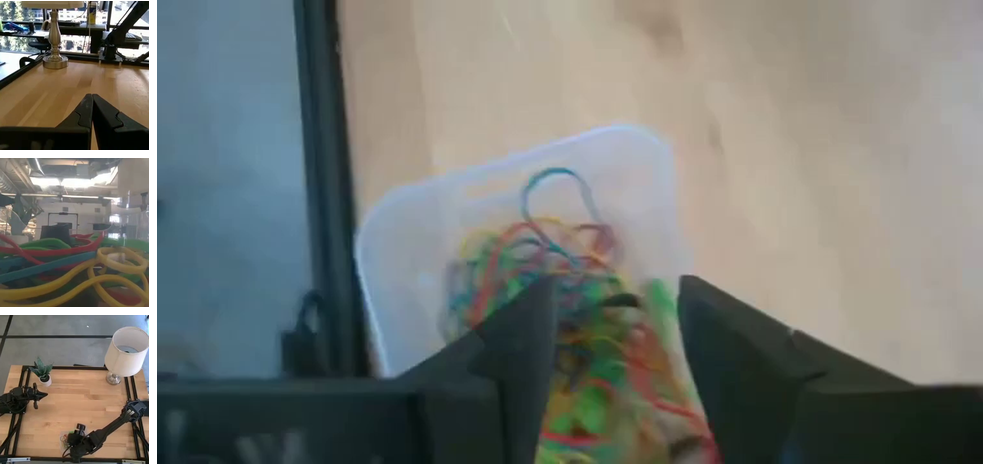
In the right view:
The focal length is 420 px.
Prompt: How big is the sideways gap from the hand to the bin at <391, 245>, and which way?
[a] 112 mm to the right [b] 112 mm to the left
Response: [b] 112 mm to the left

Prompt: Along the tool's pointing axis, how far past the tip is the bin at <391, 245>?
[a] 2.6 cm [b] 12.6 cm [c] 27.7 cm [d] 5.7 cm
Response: [b] 12.6 cm

